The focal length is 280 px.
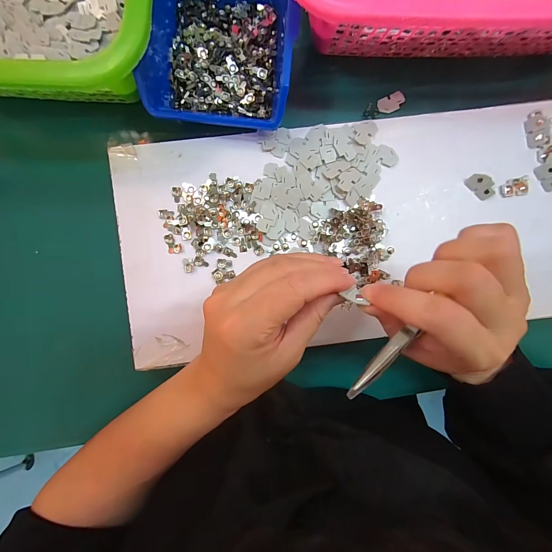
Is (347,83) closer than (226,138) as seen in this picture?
No

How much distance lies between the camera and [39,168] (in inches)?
13.26

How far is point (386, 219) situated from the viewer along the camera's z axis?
26.5cm

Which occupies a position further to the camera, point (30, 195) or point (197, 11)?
point (30, 195)

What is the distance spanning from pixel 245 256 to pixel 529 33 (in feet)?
1.011

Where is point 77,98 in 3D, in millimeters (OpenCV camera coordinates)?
(-184, -164, 257)

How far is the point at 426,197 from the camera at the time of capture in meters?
0.264

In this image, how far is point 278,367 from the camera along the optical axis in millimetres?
173

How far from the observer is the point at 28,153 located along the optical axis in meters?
0.321

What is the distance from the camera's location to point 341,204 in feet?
0.862

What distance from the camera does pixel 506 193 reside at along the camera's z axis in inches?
10.40

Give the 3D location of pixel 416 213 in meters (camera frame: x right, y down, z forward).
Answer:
(0.134, -0.060, 0.265)

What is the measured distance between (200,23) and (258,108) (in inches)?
3.57

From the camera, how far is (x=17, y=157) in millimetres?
314

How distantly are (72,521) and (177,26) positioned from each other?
16.57 inches

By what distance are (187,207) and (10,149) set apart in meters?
0.230

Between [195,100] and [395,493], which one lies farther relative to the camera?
[195,100]

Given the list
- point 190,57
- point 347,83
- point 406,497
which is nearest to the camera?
point 406,497

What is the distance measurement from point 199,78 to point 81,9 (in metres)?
0.116

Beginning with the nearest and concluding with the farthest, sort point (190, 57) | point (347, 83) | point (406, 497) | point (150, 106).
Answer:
point (406, 497), point (150, 106), point (190, 57), point (347, 83)

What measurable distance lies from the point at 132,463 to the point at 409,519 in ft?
0.631

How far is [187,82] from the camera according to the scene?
25.8cm

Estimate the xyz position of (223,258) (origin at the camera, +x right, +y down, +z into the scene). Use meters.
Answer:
(-0.049, -0.016, 0.259)
